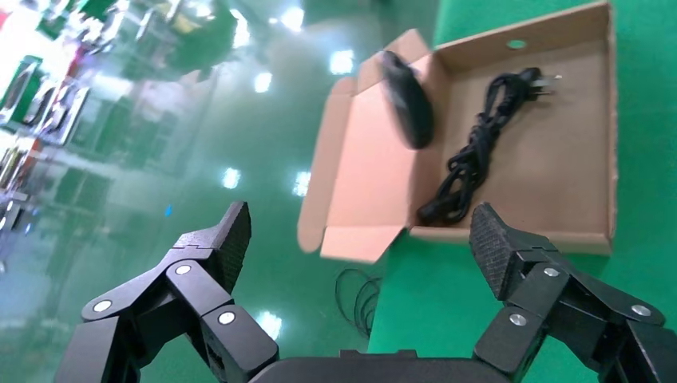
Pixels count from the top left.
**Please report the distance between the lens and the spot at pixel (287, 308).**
~1.5 meters

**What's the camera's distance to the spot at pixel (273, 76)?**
~2.1 meters

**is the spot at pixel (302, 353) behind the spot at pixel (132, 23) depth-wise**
no

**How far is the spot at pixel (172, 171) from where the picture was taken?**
~2.5 meters

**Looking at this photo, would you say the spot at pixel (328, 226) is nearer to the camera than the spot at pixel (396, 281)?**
no

